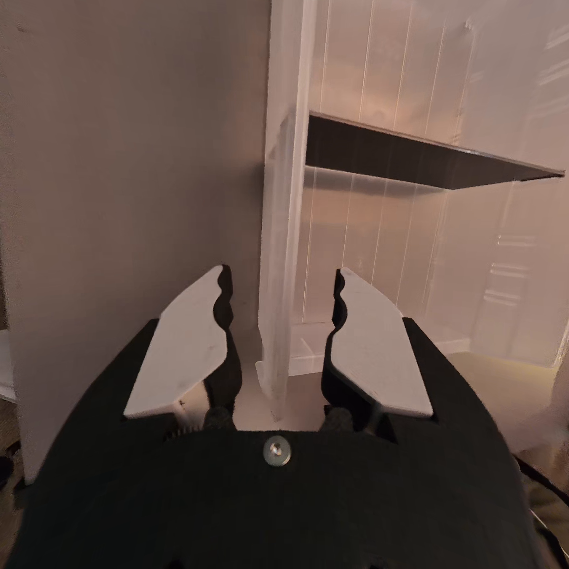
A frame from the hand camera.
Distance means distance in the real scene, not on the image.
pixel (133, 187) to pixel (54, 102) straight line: 0.055 metres.
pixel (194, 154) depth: 0.162 metres.
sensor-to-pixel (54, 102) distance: 0.135 metres.
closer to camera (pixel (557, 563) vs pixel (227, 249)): Pixel (227, 249).
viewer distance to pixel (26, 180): 0.139 metres.
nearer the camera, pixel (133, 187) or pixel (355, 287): Pixel (355, 287).
